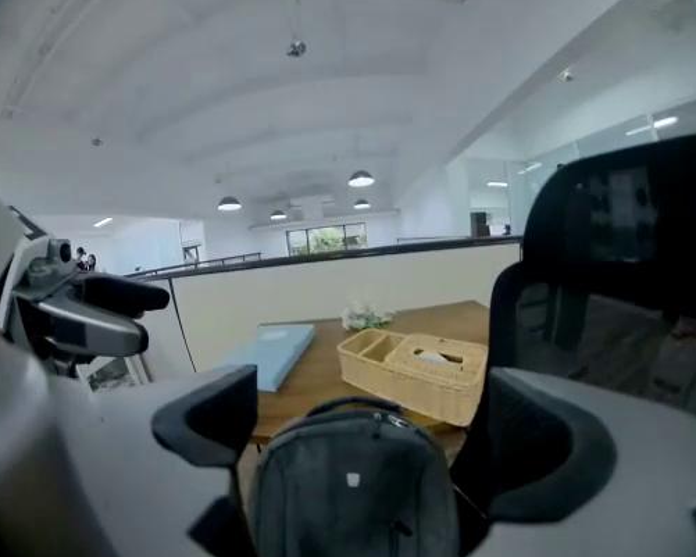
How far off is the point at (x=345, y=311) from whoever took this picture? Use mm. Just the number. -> 788
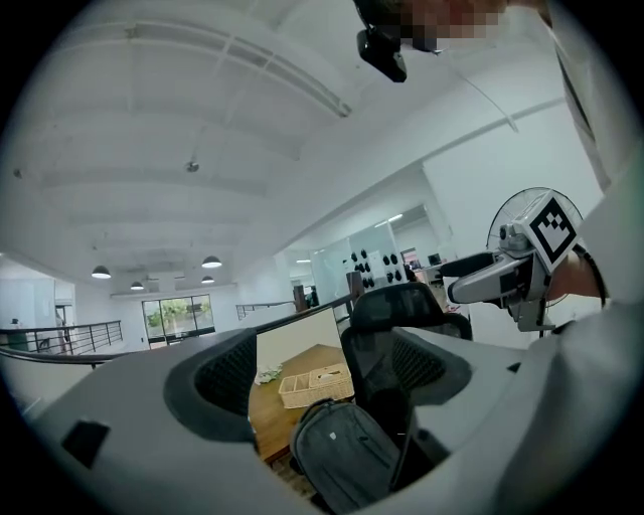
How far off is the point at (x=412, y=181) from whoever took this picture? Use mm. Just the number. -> 2978
